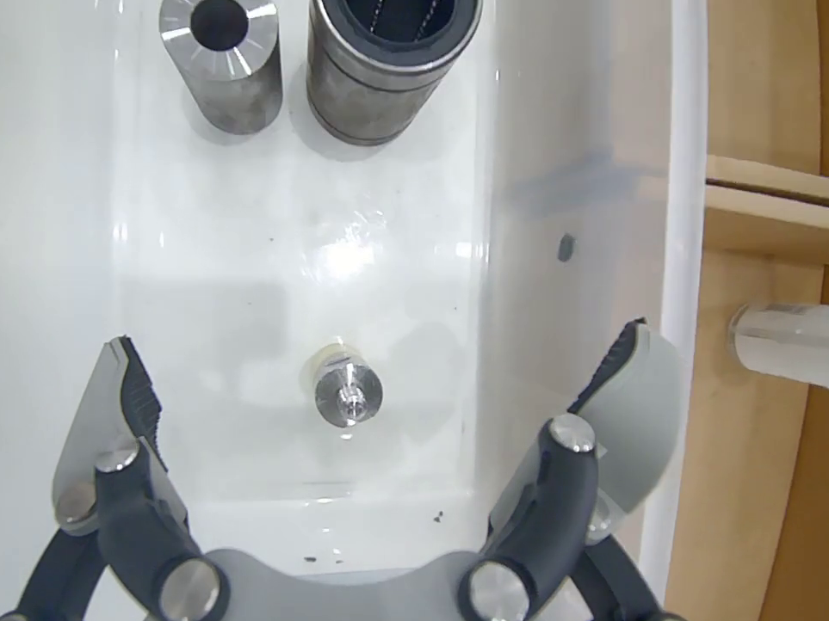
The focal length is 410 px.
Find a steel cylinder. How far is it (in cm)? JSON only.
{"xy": [394, 7], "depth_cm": 14.0}
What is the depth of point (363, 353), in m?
0.196
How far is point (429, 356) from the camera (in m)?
0.201
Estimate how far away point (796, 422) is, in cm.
23.4
